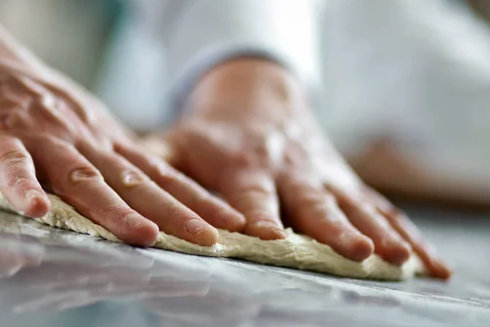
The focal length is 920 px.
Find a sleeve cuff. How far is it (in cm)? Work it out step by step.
Pixel: (215, 60)
Edges: (169, 85), (274, 48)
Span in the image = √((274 - 169)² + (85 - 48)²) = 111 px
Physical span ≈ 7.0 cm
Distance from the camera = focal length × physical span / span in the image = 920 × 7.0 / 111 = 58.0 cm
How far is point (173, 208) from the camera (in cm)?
36.1
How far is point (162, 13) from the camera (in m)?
0.683
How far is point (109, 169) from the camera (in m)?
0.382
